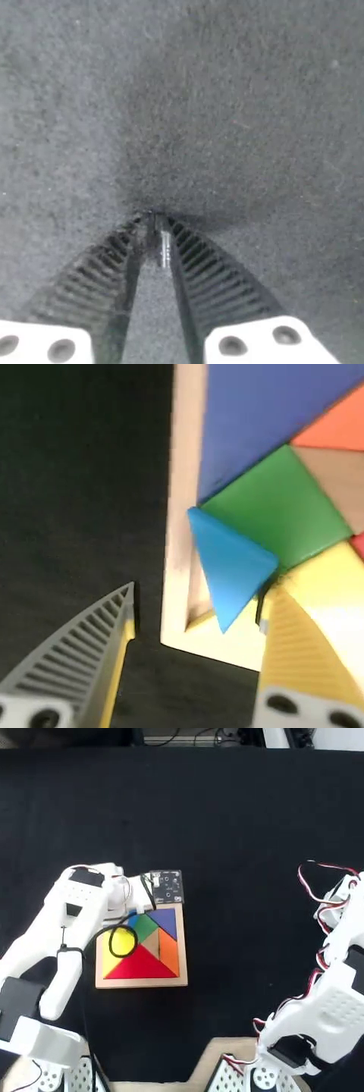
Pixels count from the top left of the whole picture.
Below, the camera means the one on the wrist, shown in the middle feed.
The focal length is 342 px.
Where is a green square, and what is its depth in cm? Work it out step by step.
Location: (279, 508)
Edge pixels: (243, 474), (306, 559)
Size in the image = sqrt((306 - 243)^2 + (559 - 474)^2) = 106 px
True size ≈ 3.9 cm
Distance = focal length * true size / size in the image = 342 * 3.9 / 106 = 12.6 cm
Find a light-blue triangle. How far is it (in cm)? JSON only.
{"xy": [230, 565], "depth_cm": 12.7}
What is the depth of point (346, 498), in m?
0.12
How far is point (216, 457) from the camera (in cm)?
13.3
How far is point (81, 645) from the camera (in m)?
0.10
